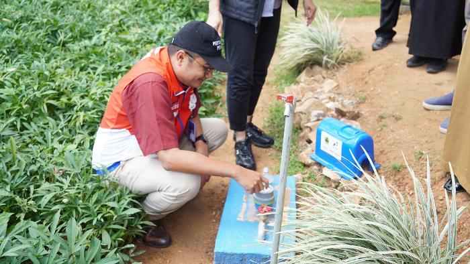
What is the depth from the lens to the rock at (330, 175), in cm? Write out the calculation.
Edges: (322, 168), (340, 180)
Actual span across the view ≈ 14.2 cm
Span in pixels = √((340 - 322)² + (180 - 168)²) = 22 px
Focal length ≈ 480 px
Depth = focal length × actual span / span in pixels = 480 × 14.2 / 22 = 309.8 cm
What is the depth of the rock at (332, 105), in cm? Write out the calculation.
Edges: (324, 104), (338, 106)
Actual span across the view ≈ 12.1 cm
Span in pixels = √((338 - 324)² + (106 - 104)²) = 14 px
Depth = focal length × actual span / span in pixels = 480 × 12.1 / 14 = 414.9 cm
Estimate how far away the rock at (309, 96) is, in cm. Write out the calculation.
Edges: (301, 100), (314, 94)
Actual span across the view ≈ 13.5 cm
Span in pixels = √((314 - 301)² + (100 - 94)²) = 14 px
Depth = focal length × actual span / span in pixels = 480 × 13.5 / 14 = 462.9 cm
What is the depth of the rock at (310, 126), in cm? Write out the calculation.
Edges: (301, 127), (318, 124)
Actual span across the view ≈ 13.7 cm
Span in pixels = √((318 - 301)² + (127 - 124)²) = 17 px
Depth = focal length × actual span / span in pixels = 480 × 13.7 / 17 = 386.8 cm
